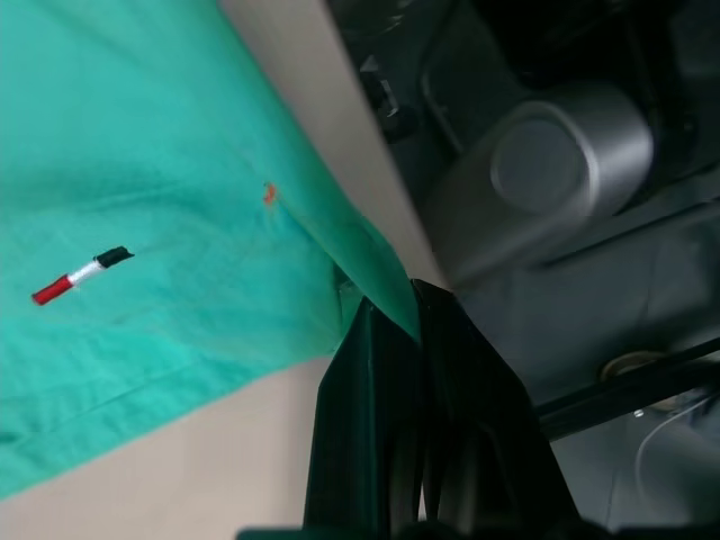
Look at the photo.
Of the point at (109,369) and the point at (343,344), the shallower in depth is the point at (343,344).
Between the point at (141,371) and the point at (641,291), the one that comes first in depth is the point at (141,371).
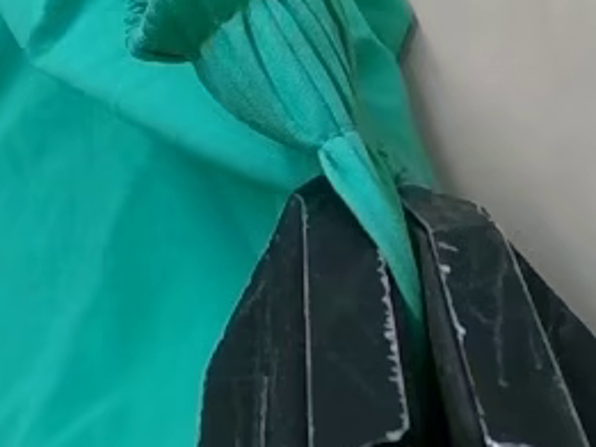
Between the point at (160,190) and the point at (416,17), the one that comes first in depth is the point at (160,190).
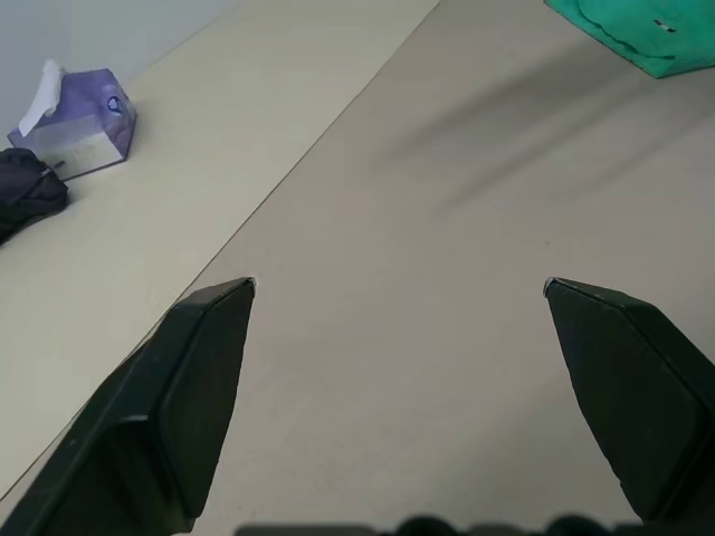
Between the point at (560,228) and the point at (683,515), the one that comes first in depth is the point at (683,515).
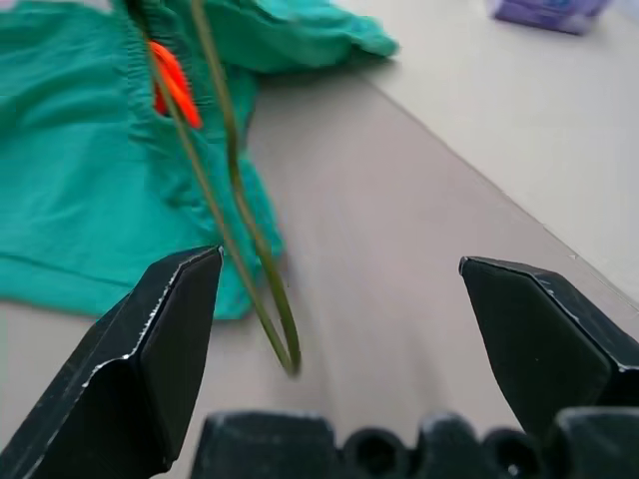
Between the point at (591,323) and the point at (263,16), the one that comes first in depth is the point at (591,323).
